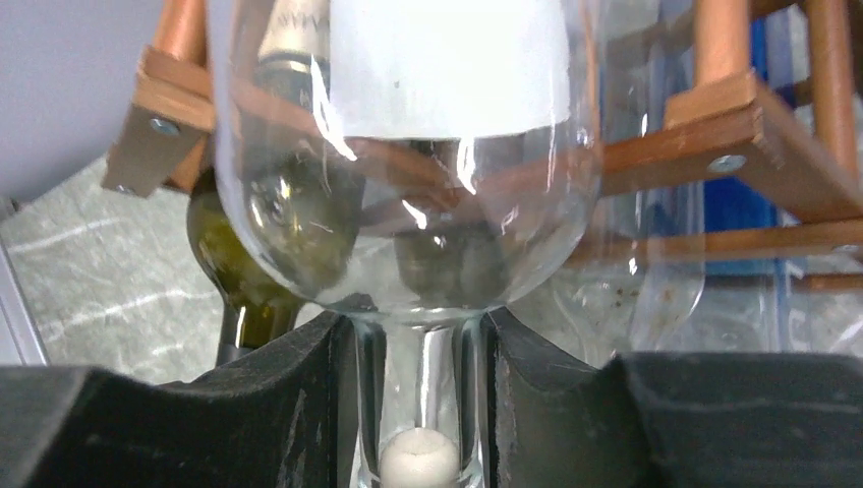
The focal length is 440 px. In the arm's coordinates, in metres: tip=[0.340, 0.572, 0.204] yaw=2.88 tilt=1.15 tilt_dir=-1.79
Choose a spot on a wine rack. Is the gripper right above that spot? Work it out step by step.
Wine rack: at (732, 134)
Spot straight below the gripper: (422, 297)
Error right in the picture ≈ 0.080 m
Error up in the picture ≈ 0.029 m
Picture right, in the arm's axes = (cos(yaw), sin(yaw)) = (cos(2.88), sin(2.88)) = (-0.966, 0.259)
Picture up, in the arm's axes = (-sin(yaw), cos(yaw)) = (-0.259, -0.966)
Move = error right × picture right + error up × picture up = 0.080 × (-0.966, 0.259) + 0.029 × (-0.259, -0.966) = (-0.085, -0.007) m
Target = tip + move = (0.340, 0.572) + (-0.085, -0.007) = (0.255, 0.565) m
Distance to move = √((-0.085)² + (-0.007)²) = 0.085 m
Lined up (within 0.02 m)? 0.085 ≥ 0.02, so no
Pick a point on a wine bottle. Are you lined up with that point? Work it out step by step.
Wine bottle: at (262, 307)
Spot straight below the gripper: (422, 297)
Error right in the picture ≈ -0.069 m
Error up in the picture ≈ 0.000 m
Picture right, in the arm's axes = (cos(yaw), sin(yaw)) = (cos(2.88), sin(2.88)) = (-0.966, 0.259)
Picture up, in the arm's axes = (-sin(yaw), cos(yaw)) = (-0.259, -0.966)
Move = error right × picture right + error up × picture up = -0.069 × (-0.966, 0.259) + 0.000 × (-0.259, -0.966) = (0.067, -0.018) m
Target = tip + move = (0.340, 0.572) + (0.067, -0.018) = (0.407, 0.554) m
Distance to move = √(0.067² + (-0.018)²) = 0.069 m
Lined up (within 0.02 m)? 0.069 ≥ 0.02, so no
